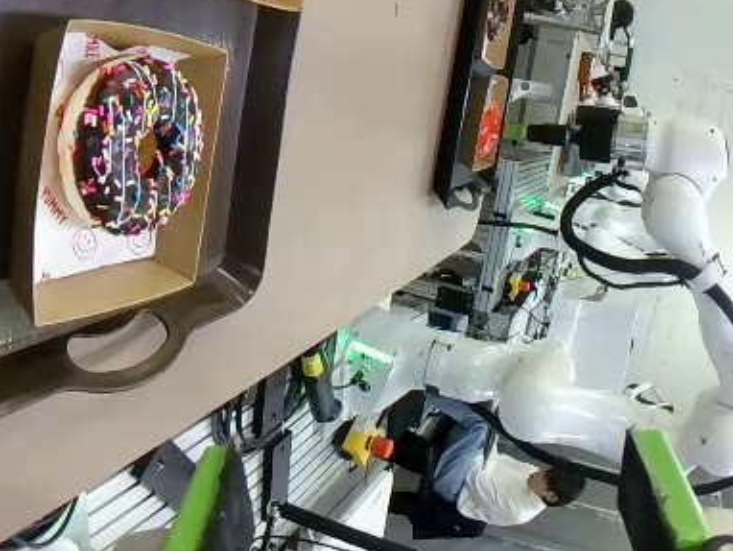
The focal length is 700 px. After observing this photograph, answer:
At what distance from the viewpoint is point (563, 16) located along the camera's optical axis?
10.425 ft

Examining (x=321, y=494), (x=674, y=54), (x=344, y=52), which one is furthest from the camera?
(x=674, y=54)

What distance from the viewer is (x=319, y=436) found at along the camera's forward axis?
1.205 metres

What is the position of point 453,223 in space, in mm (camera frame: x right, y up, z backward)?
(140, 83, -1105)

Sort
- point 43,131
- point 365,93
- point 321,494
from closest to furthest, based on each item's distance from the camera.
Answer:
point 43,131 → point 365,93 → point 321,494

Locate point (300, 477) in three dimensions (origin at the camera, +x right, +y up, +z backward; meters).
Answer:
(-0.116, -0.346, -1.158)

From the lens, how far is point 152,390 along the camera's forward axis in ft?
1.544

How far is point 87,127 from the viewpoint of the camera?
30.8 centimetres

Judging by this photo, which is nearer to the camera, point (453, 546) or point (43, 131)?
point (43, 131)

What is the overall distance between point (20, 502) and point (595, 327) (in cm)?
293.5

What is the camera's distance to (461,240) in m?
1.168

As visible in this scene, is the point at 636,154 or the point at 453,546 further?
the point at 453,546

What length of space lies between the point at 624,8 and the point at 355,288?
10.221ft

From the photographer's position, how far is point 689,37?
410.8cm

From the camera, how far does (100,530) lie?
655mm

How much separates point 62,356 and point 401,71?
0.511 meters

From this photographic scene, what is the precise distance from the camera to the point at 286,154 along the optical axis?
56.2 centimetres

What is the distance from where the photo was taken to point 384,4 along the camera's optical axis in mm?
657

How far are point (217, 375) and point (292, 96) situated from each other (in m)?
0.232

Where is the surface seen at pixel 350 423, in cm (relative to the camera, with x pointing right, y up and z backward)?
(-3.3, -27.9, -129.4)

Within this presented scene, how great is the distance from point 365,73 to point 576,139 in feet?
1.514

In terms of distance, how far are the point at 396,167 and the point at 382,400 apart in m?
0.562
